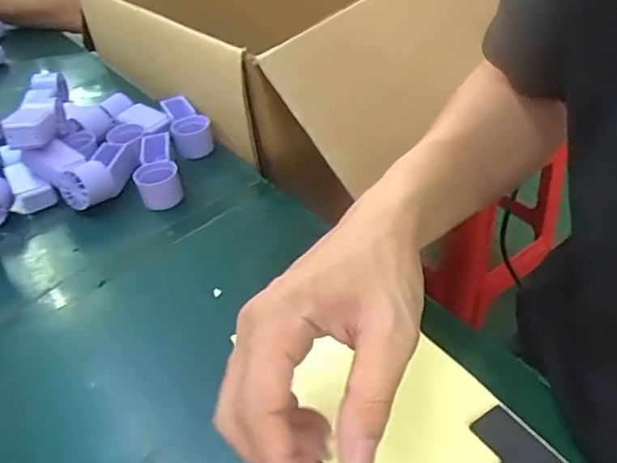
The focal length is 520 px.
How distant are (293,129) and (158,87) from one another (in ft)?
0.896

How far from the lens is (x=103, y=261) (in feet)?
1.495

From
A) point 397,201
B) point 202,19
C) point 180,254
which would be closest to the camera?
point 397,201

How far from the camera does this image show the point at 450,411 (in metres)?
0.310

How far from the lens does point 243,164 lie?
1.778ft

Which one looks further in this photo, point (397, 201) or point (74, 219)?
point (74, 219)

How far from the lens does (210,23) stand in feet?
3.781

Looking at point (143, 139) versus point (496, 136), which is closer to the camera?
point (496, 136)

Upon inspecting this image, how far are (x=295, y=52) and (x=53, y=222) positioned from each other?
0.284m

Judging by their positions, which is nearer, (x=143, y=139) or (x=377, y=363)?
(x=377, y=363)

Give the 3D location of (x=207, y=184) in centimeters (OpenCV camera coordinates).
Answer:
(-10.1, -4.7, 52.6)

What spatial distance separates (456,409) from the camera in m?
0.310

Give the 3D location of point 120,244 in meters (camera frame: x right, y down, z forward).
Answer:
(-0.170, 0.011, 0.472)

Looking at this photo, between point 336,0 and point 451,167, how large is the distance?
3.889 ft

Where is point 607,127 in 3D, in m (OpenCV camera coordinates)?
(0.145, -0.050, 0.253)

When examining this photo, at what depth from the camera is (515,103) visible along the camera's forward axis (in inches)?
14.20

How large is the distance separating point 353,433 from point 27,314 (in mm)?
311

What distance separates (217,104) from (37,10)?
0.615 metres

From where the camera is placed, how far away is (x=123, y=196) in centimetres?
51.8

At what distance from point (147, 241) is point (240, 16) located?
2.837 ft

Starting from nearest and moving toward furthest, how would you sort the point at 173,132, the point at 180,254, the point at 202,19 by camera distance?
the point at 180,254 → the point at 173,132 → the point at 202,19

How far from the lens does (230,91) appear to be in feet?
1.708

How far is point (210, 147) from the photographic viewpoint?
0.563 meters
